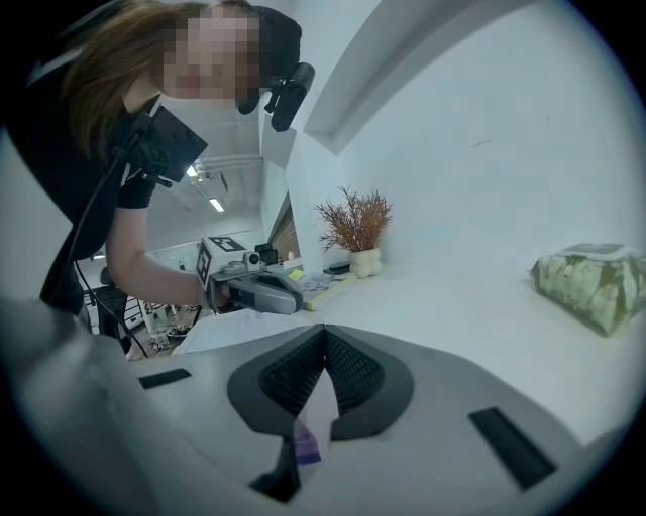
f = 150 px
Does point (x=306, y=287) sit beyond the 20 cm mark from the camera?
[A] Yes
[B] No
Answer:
[A] Yes
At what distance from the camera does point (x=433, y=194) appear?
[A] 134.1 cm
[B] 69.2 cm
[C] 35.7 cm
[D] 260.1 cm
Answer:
[C] 35.7 cm
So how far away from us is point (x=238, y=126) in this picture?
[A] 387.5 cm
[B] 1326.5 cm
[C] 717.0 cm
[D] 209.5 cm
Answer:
[D] 209.5 cm
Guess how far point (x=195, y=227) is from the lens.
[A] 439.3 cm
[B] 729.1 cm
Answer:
[A] 439.3 cm
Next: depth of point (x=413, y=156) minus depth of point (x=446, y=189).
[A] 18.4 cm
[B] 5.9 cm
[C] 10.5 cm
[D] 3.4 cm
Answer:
[B] 5.9 cm
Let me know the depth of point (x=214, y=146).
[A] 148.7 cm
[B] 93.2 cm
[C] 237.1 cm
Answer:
[C] 237.1 cm
